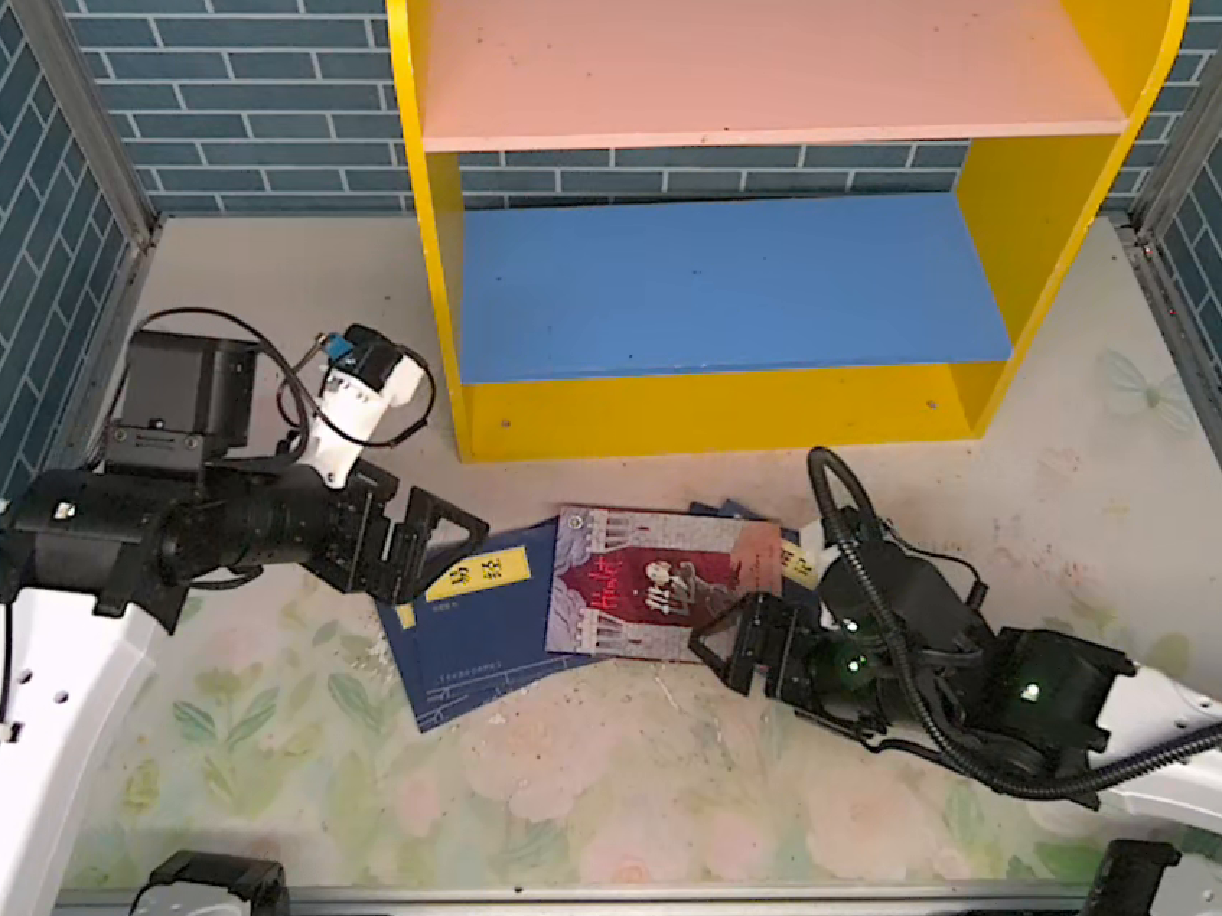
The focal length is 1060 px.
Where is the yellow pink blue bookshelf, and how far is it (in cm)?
(589, 325), 93.9 cm
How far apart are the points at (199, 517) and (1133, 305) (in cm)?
104.2
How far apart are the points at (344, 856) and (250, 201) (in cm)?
75.3
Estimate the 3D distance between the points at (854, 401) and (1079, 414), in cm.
22.9
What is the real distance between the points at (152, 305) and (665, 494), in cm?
61.9
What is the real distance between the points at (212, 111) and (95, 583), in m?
0.815
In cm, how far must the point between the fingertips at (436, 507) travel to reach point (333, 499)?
10.4
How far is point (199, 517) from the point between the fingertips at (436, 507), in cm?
21.8
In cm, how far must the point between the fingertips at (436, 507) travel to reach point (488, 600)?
24.1
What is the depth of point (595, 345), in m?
0.925
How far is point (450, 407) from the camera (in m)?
0.964
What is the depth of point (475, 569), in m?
0.939
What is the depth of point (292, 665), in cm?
90.7
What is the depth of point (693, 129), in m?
0.729
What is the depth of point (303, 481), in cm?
61.6
